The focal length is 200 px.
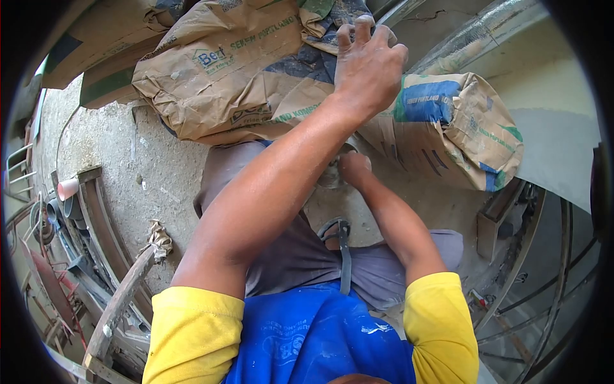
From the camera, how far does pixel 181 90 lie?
14.9 cm

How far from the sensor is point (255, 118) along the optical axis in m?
0.245

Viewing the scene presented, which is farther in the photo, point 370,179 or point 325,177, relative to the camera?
point 325,177

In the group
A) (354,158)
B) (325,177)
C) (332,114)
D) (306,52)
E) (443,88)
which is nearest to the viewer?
(332,114)

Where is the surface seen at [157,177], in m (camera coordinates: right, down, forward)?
(-0.574, -0.058, 0.591)

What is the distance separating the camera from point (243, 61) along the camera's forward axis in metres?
0.208

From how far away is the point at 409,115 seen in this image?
1.237 ft

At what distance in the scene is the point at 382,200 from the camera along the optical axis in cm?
36.8

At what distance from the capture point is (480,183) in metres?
0.319

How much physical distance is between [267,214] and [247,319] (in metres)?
0.160

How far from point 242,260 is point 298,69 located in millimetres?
257

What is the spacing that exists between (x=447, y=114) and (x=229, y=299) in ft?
1.348

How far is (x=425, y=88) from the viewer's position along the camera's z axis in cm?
31.4

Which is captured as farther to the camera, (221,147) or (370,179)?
(370,179)

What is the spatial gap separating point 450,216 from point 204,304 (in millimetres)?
1180

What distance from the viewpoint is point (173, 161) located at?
59.0 centimetres

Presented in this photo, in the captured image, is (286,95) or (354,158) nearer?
(286,95)

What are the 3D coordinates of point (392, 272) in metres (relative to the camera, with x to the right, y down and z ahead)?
(0.204, 0.191, 0.413)

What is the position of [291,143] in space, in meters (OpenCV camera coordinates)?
(-0.016, -0.049, 0.195)

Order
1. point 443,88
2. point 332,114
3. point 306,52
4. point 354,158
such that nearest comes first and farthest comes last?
point 332,114 → point 306,52 → point 443,88 → point 354,158

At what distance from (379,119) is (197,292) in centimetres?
57.1

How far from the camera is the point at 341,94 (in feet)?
0.657

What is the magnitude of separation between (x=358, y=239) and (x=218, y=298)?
0.729 m
